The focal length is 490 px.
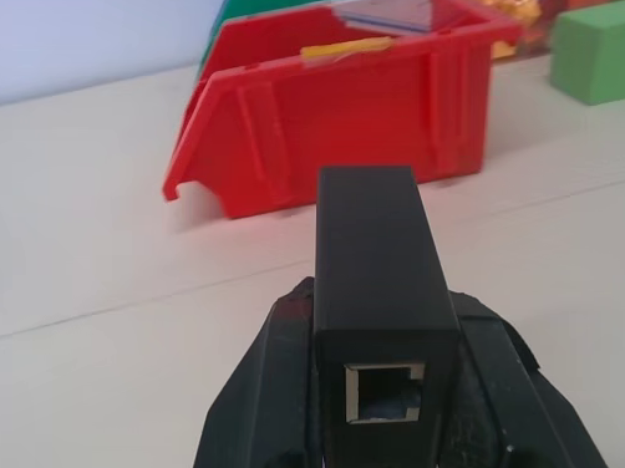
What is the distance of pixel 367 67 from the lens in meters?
0.237

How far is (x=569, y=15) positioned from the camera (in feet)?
1.115

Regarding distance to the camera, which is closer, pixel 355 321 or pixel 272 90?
pixel 355 321

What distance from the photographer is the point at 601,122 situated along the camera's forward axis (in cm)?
32.0

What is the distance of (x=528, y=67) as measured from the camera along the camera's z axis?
0.410 meters

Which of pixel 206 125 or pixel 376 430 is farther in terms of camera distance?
pixel 206 125

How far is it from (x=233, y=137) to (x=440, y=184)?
123 millimetres

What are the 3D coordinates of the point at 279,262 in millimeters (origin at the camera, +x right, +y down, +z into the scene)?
(-17, 14, 251)

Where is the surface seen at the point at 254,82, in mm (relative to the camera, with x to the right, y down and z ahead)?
(-27, -70, 233)

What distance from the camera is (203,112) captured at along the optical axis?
0.241m

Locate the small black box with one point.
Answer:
(379, 319)

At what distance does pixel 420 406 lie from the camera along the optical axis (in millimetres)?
68

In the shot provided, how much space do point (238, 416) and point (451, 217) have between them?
0.220m

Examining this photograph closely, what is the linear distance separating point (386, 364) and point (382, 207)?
0.100 ft

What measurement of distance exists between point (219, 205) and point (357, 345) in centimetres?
25.0

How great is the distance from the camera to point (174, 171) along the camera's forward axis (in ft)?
0.848

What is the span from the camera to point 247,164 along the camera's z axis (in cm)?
26.3

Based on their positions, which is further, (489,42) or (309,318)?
(489,42)
